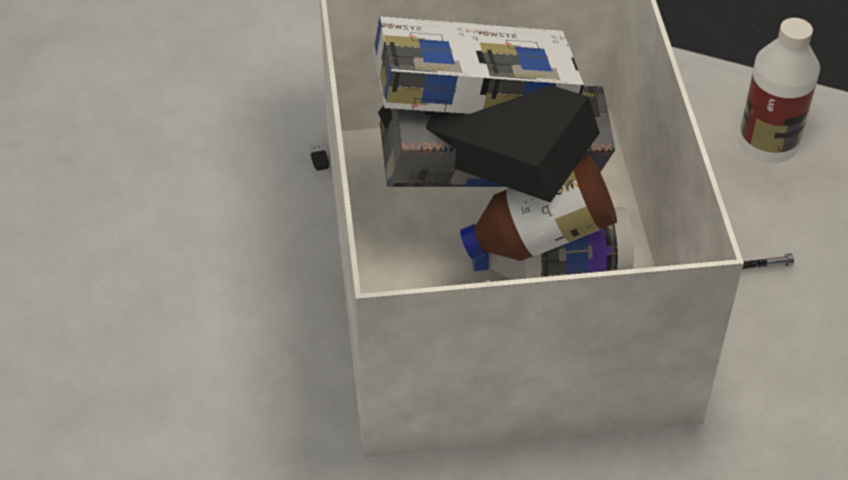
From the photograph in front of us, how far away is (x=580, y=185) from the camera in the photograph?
51.88 inches

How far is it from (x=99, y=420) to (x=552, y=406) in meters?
0.40

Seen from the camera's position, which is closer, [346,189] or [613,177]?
[346,189]

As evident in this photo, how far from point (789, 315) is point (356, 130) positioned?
0.47 meters

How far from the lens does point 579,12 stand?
4.886ft

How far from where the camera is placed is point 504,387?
1262mm

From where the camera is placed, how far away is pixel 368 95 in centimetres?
153.9

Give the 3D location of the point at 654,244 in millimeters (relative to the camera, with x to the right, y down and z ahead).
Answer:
(219, 4, 1448)

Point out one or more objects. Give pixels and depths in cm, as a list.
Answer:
- bolt [770, 261]: 145.1 cm
- plug [319, 157]: 154.2 cm

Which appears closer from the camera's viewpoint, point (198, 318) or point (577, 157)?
point (577, 157)

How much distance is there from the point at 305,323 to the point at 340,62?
0.27 m

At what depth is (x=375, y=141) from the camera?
1.56 m

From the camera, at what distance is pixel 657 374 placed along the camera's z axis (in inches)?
50.19

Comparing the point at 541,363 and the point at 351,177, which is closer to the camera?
the point at 541,363

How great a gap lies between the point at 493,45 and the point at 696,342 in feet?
1.06

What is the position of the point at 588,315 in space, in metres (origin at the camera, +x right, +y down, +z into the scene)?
(0.130, 0.060, 1.202)

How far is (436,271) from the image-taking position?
1.45 m

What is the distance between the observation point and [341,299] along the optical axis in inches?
56.36
